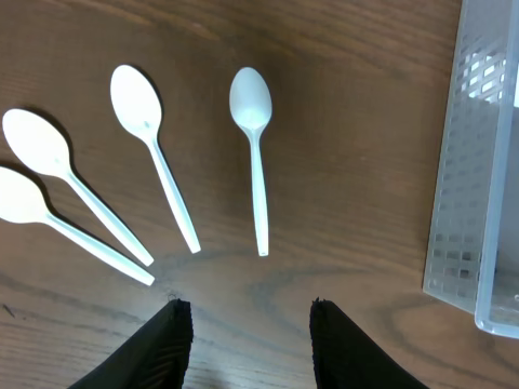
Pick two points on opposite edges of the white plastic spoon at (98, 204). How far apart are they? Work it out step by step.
Actual size ≈ 17.2 cm
Endpoints: (6, 112), (153, 259)
Size in pixels = √((153 - 6)² + (259 - 112)²) = 208 px
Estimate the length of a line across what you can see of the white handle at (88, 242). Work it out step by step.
Actual size ≈ 10.1 cm
Endpoints: (47, 218), (152, 281)
Size in pixels = √((152 - 47)² + (281 - 218)²) = 122 px
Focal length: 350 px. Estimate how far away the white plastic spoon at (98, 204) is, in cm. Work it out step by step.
Depth = focal length · actual size / size in pixels = 350 · 17.2 / 208 = 28.9 cm
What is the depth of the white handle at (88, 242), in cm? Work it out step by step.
Depth = focal length · actual size / size in pixels = 350 · 10.1 / 122 = 29.0 cm
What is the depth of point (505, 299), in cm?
31.6
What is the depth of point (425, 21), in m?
0.339
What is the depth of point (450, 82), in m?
0.333
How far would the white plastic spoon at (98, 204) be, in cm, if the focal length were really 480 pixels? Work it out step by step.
Depth = focal length · actual size / size in pixels = 480 · 17.2 / 208 = 39.7 cm
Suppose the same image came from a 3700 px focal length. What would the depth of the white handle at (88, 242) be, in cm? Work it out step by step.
Depth = focal length · actual size / size in pixels = 3700 · 10.1 / 122 = 306.3 cm
